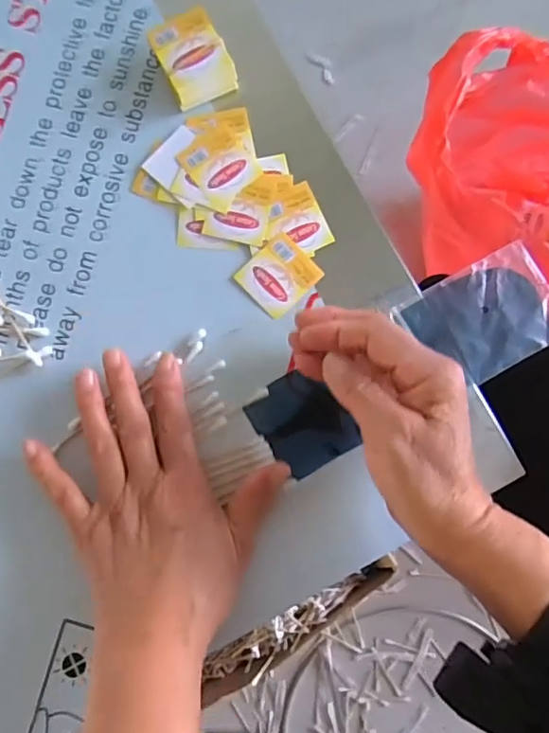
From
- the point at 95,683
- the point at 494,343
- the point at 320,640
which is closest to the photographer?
the point at 95,683

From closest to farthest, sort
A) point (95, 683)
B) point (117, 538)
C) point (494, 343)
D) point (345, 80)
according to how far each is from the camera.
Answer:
point (95, 683) → point (117, 538) → point (494, 343) → point (345, 80)

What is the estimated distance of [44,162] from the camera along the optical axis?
370mm

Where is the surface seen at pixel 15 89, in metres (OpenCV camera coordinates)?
(-0.172, -0.183, 0.375)

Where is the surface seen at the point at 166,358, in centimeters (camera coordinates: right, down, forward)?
(-6.6, -0.5, 34.3)

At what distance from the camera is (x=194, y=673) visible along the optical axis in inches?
11.19

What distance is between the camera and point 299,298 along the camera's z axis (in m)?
0.359

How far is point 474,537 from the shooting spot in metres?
0.262

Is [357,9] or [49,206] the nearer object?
[49,206]

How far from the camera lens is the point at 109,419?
0.335 metres

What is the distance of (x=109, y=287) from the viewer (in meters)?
0.362

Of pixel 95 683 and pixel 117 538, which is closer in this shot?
pixel 95 683

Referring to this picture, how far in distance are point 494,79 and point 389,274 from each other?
0.371 m

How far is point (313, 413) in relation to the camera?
0.351 meters

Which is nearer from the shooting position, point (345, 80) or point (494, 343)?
point (494, 343)

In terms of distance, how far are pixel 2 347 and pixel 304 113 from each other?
244 mm

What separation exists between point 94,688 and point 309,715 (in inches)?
22.86

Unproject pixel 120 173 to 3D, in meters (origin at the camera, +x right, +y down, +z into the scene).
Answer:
(-0.100, -0.126, 0.369)

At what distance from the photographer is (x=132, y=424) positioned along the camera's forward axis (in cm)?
33.2

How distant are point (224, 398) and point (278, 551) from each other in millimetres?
99

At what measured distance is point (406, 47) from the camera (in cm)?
86.8

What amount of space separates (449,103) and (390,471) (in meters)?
0.427

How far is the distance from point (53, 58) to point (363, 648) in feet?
2.443
